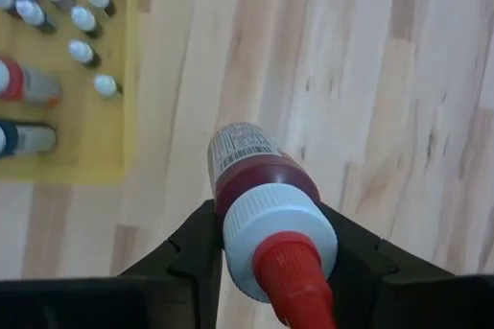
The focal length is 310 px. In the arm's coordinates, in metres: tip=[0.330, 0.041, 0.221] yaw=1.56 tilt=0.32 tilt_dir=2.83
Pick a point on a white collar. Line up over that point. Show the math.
White collar: at (255, 223)
Going straight down, the gripper lands at: (262, 210)
Gap right in the picture ≈ -0.008 m
Gap up in the picture ≈ 0.003 m
Picture right, in the arm's axes = (cos(yaw), sin(yaw)) = (cos(1.56), sin(1.56)) = (0.011, 1.000)
Picture up, in the arm's axes = (-sin(yaw), cos(yaw)) = (-1.000, 0.011)
Move = gap right × picture right + gap up × picture up = -0.008 × (0.011, 1.000) + 0.003 × (-1.000, 0.011) = (-0.003, -0.008) m
New position = tip + move = (0.330, 0.041) + (-0.003, -0.008) = (0.327, 0.033) m
Length of the move = √((-0.003)² + (-0.008)²) = 0.009 m
Lined up to begin with (within 0.02 m)? 0.009 < 0.02, so yes
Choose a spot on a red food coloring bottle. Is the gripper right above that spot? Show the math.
Red food coloring bottle: at (259, 179)
Going straight down, the gripper lands at: (262, 210)
Gap right in the picture ≈ -0.004 m
Gap up in the picture ≈ 0.013 m
Picture right, in the arm's axes = (cos(yaw), sin(yaw)) = (cos(1.56), sin(1.56)) = (0.011, 1.000)
Picture up, in the arm's axes = (-sin(yaw), cos(yaw)) = (-1.000, 0.011)
Move = gap right × picture right + gap up × picture up = -0.004 × (0.011, 1.000) + 0.013 × (-1.000, 0.011) = (-0.013, -0.004) m
New position = tip + move = (0.330, 0.041) + (-0.013, -0.004) = (0.317, 0.037) m
Length of the move = √((-0.013)² + (-0.004)²) = 0.014 m
Lined up (within 0.02 m)? 0.014 < 0.02, so yes
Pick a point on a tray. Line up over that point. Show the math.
Tray: at (69, 168)
Going straight down, the gripper lands at: (262, 210)
Gap right in the picture ≈ -0.161 m
Gap up in the picture ≈ -0.003 m
Picture right, in the arm's axes = (cos(yaw), sin(yaw)) = (cos(1.56), sin(1.56)) = (0.011, 1.000)
Picture up, in the arm's axes = (-sin(yaw), cos(yaw)) = (-1.000, 0.011)
Move = gap right × picture right + gap up × picture up = -0.161 × (0.011, 1.000) + (-0.003) × (-1.000, 0.011) = (0.001, -0.161) m
New position = tip + move = (0.330, 0.041) + (0.001, -0.161) = (0.331, -0.120) m
Length of the move = √(0.001² + (-0.161)²) = 0.161 m
Lined up to begin with (within 0.02 m)? 0.161 ≥ 0.02, so no
